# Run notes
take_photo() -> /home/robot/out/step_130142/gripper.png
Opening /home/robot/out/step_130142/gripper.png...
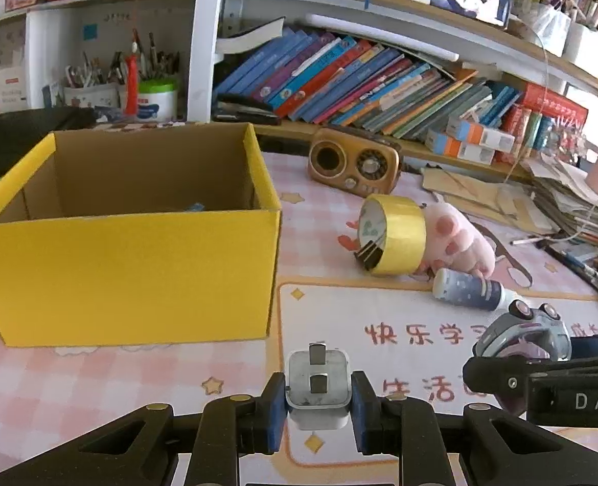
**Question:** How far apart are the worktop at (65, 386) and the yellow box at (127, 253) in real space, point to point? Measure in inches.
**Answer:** 4.6

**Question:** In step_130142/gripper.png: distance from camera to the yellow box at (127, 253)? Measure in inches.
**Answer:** 9.0

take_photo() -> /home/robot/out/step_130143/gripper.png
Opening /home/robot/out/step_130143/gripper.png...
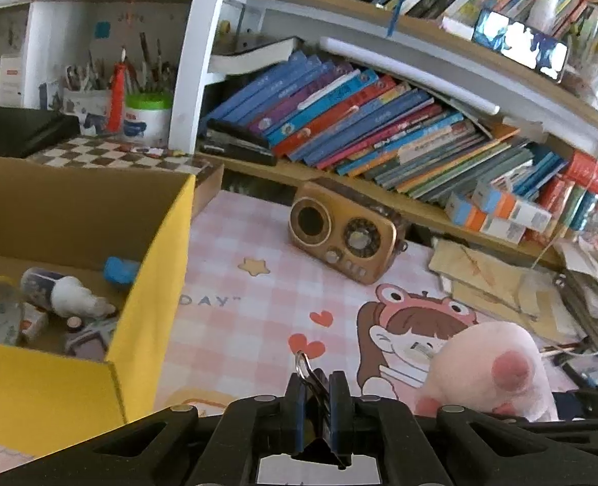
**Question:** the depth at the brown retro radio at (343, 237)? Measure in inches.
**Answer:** 17.1

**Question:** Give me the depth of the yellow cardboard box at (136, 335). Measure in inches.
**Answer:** 7.1

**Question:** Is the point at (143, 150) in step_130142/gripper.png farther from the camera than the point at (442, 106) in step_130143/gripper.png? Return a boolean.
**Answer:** false

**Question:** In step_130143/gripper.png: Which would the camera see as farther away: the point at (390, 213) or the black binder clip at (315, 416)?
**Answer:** point at (390, 213)

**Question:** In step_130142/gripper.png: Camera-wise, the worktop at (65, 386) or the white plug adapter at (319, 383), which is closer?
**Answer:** white plug adapter

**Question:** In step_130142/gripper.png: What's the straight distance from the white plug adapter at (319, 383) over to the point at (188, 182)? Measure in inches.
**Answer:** 14.0

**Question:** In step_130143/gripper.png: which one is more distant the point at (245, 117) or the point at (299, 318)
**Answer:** point at (245, 117)

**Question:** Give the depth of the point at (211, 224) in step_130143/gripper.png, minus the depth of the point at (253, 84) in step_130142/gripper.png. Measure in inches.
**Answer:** -8.3

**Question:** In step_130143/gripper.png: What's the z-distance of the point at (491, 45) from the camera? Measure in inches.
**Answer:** 18.3

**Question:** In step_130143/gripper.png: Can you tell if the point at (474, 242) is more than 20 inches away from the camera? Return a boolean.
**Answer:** true

